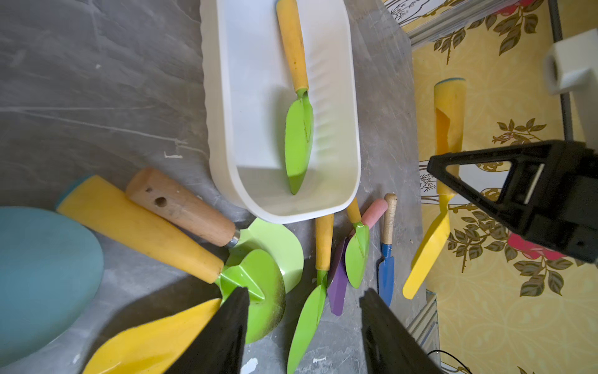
Placing cropped thumbnails of the green blade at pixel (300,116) and the yellow shovel at pixel (449,90) side by side in their original left-to-right order, which would be at the right end, the yellow shovel at pixel (449,90) or the green blade?
the yellow shovel

If a robot asked for the item further right, in the camera's view, chose wrongly, which did it take, the yellow shovel at pixel (449,90) or the green blade?
the green blade

If you rotated this photo by 180 degrees, would the green blade be the higher of the two, compared with the purple shovel at pixel (337,289)?
no

